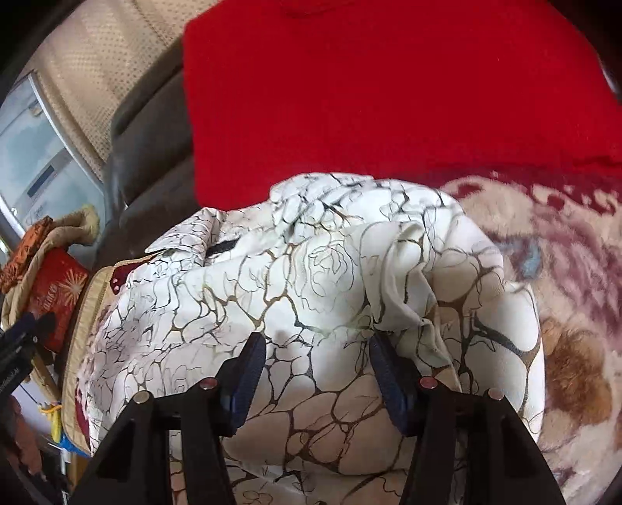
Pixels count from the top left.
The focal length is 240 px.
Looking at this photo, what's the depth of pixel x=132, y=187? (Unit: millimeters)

In this image, the depth of pixel x=132, y=187 is roughly 536 mm.

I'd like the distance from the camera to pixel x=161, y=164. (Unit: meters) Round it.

From where the picture was taken, pixel x=161, y=164 is about 0.45 m away.

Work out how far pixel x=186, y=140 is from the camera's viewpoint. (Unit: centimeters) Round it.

The range from the camera to pixel x=186, y=140 is 39 cm.

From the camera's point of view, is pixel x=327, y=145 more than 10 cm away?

yes

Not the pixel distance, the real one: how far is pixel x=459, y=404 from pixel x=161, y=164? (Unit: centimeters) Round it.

The vector from pixel x=459, y=404 to pixel x=161, y=164 has a length of 65 cm.

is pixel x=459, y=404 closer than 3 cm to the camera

no

